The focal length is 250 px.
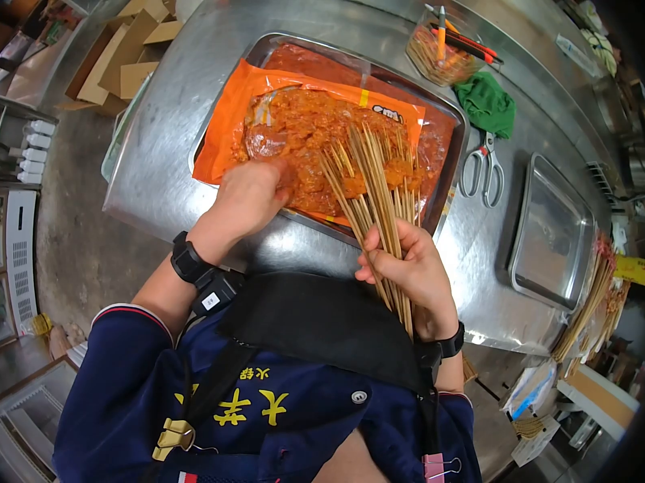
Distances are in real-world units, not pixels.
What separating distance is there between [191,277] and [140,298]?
3.53 inches

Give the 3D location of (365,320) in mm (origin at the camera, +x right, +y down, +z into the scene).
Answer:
(43, 78, 233)

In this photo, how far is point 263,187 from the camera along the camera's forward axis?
0.263 metres

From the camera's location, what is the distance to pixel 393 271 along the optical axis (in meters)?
0.228

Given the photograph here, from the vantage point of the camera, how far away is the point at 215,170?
1.039ft

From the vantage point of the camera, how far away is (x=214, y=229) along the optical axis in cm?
24.8

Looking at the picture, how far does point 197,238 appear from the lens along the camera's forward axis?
0.803 ft

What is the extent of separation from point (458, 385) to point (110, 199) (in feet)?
2.269

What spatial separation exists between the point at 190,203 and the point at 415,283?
348mm

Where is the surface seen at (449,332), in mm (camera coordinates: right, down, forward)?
(149, 105, 248)

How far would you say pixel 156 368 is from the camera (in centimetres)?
14.6

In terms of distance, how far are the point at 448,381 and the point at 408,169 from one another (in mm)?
292

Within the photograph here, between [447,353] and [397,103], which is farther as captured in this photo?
[397,103]

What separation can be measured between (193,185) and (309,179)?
196 mm

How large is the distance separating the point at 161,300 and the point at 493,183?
58.9 cm

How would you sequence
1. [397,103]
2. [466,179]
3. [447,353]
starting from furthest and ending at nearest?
[466,179], [397,103], [447,353]

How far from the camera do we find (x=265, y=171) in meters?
0.266

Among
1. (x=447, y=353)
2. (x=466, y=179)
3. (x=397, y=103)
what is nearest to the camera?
(x=447, y=353)

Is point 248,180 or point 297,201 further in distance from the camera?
point 297,201

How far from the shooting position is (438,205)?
35.5 centimetres

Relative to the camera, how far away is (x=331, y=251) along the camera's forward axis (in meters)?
0.377

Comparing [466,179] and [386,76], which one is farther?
[466,179]

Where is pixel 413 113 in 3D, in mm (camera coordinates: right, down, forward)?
(144, -195, 327)
